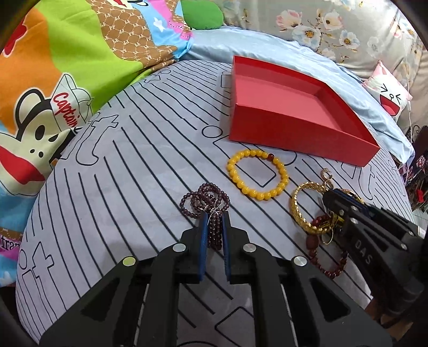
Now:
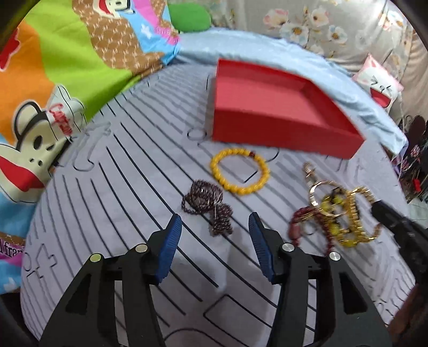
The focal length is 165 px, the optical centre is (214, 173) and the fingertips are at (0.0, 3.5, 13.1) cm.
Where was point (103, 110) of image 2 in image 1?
[111, 102]
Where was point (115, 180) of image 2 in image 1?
[121, 177]
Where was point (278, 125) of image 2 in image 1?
[298, 127]
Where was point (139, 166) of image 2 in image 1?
[148, 162]
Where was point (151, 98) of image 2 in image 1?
[163, 92]
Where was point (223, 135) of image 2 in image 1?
[240, 134]
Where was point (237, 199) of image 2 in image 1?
[255, 204]
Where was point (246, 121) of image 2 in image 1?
[267, 121]
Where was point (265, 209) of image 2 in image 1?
[283, 217]
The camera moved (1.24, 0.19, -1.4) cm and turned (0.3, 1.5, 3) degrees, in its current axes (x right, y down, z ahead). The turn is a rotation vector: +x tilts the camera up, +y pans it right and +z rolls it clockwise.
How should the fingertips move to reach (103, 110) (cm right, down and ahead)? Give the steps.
In image 1: (111, 102)
Lens distortion: too large to triangulate
Estimated depth ≈ 23.2 cm
Right of the camera ≈ -20.0 cm
Down from the camera ≈ -11.4 cm
Offset = (right, down, depth) - fingertips = (-20.0, -11.4, 23.2) - (0.0, 3.5, 13.1) = (-20.0, -14.9, 10.1) cm
Would the fingertips close on that exact spot? no
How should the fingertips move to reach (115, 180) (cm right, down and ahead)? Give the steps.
In image 1: (121, 177)
Lens distortion: too large to triangulate
Estimated depth ≈ 15.9 cm
Right of the camera ≈ -10.9 cm
Down from the camera ≈ 0.8 cm
Offset = (right, down, depth) - fingertips = (-10.9, 0.8, 15.9) - (0.0, 3.5, 13.1) = (-10.9, -2.7, 2.8) cm
Would the fingertips close on that exact spot? no
